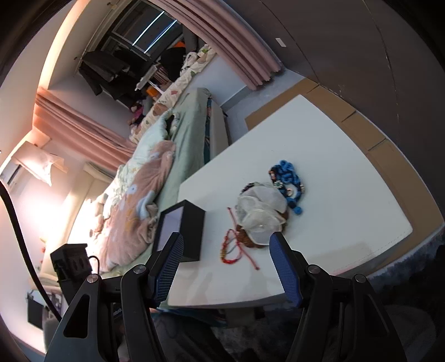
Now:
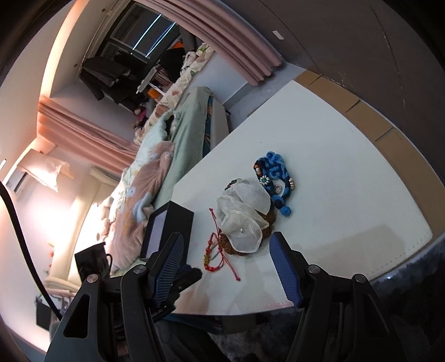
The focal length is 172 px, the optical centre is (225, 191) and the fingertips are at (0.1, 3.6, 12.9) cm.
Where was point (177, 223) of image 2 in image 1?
[191, 221]
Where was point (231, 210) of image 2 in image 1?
[254, 208]
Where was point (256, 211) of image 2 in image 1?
[274, 210]
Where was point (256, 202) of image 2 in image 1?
[275, 202]
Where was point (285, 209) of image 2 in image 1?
[297, 209]
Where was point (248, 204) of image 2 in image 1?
[268, 204]
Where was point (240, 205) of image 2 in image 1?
[262, 204]
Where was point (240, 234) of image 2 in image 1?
[259, 230]
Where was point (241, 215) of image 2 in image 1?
[264, 213]
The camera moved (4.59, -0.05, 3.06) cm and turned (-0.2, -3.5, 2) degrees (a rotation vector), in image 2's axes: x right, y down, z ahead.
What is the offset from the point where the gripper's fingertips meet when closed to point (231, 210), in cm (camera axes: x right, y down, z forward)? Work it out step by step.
In image 1: (254, 208)
Lens distortion: small
With the camera's turn undone = (254, 208) rotated by (0.2, 3.5, -2) degrees = (265, 206)
Shift in x = 265 - 231 = 34 px
Pixels from centre = 265 - 225 = 40 px
Depth = (focal length · move right - pixels from centre · move ahead) / shift = (172 · 4.59 - 40 · 3.06) / 34 = (789.48 - 122.4) / 34 = 667.08 / 34 = 19.6 cm
Right of the camera = (x - centre x) · depth / focal length = (231 - 225) · 19.6 / 172 = 0.7 cm
Down from the camera = (y - centre y) · depth / focal length = (210 - 191) · 19.6 / 172 = 2.2 cm
Offset = (right, down, depth) - fingertips = (0.7, 2.2, 19.6) - (0.1, 3.6, 12.9) = (0.6, -1.4, 6.7) cm
Is that point where the fingertips would close? no
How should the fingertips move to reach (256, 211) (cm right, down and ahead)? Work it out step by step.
In image 1: (274, 210)
Lens distortion: too large to triangulate
Estimated depth ≈ 18.5 cm
Right of the camera = (x - centre x) · depth / focal length = (256 - 225) · 18.5 / 172 = 3.3 cm
Down from the camera = (y - centre y) · depth / focal length = (211 - 191) · 18.5 / 172 = 2.2 cm
Offset = (right, down, depth) - fingertips = (3.3, 2.2, 18.5) - (0.1, 3.6, 12.9) = (3.2, -1.4, 5.6) cm
Is that point where the fingertips would close? no
